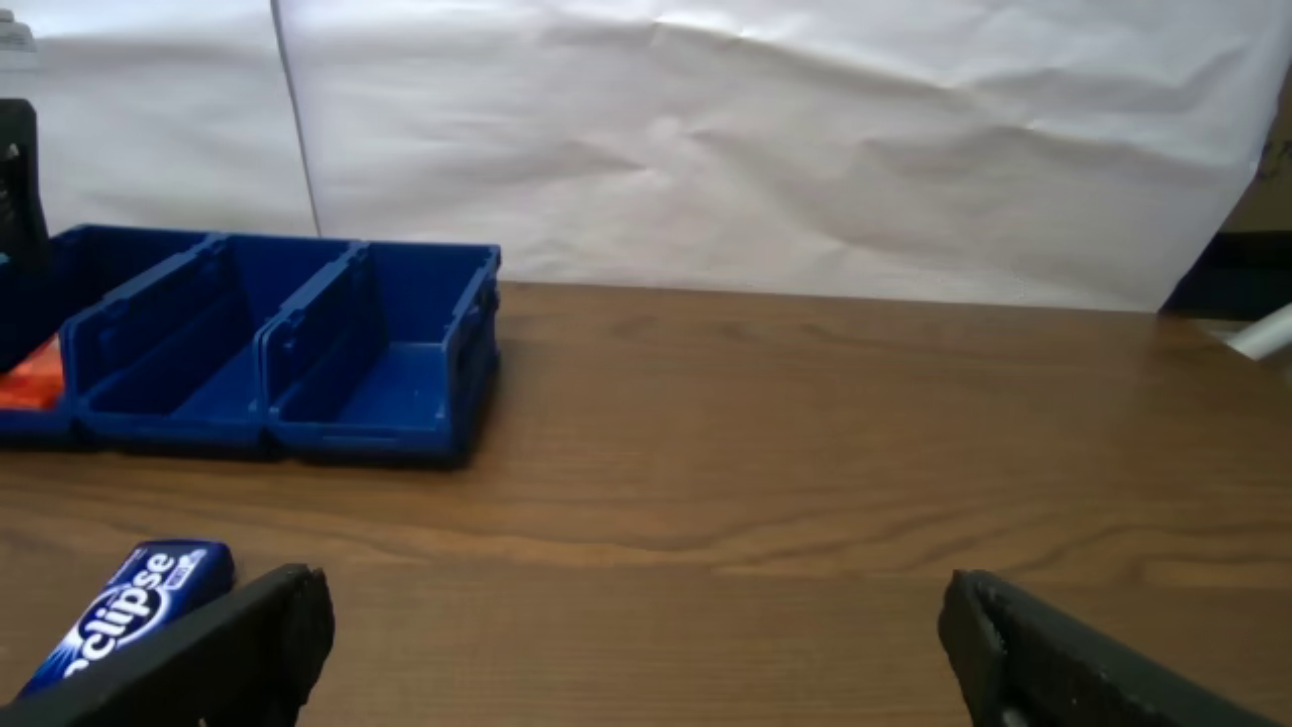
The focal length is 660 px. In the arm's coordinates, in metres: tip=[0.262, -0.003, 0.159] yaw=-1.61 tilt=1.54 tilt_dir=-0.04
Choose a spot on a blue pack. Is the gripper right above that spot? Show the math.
Blue pack: at (132, 594)
Where the gripper would land: below the image
Offset right in the image ~ -0.198 m
Offset up in the image ~ 0.105 m
Image right, in the arm's axes = (cos(yaw), sin(yaw)) = (cos(-1.61), sin(-1.61)) = (-0.039, -0.999)
Image up, in the arm's axes = (-sin(yaw), cos(yaw)) = (0.999, -0.039)
Move = offset right * image right + offset up * image up = -0.198 * (-0.039, -0.999) + 0.105 * (0.999, -0.039) = (0.113, 0.194) m
New position = tip + move = (0.262, -0.003) + (0.113, 0.194) = (0.375, 0.191) m
Distance to move = sqrt(0.113**2 + 0.194**2) = 0.225 m
Lined up (within 0.02 m)? 0.225 >= 0.02, so no
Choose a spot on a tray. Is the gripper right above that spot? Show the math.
Tray: at (384, 332)
Where the gripper would land: below the image
Offset right in the image ~ -0.190 m
Offset up in the image ~ 0.356 m
Image right, in the arm's axes = (cos(yaw), sin(yaw)) = (cos(-1.61), sin(-1.61)) = (-0.039, -0.999)
Image up, in the arm's axes = (-sin(yaw), cos(yaw)) = (0.999, -0.039)
Move = offset right * image right + offset up * image up = -0.190 * (-0.039, -0.999) + 0.356 * (0.999, -0.039) = (0.363, 0.176) m
New position = tip + move = (0.262, -0.003) + (0.363, 0.176) = (0.625, 0.173) m
Distance to move = sqrt(0.363**2 + 0.176**2) = 0.403 m
Lined up (within 0.02 m)? 0.403 >= 0.02, so no
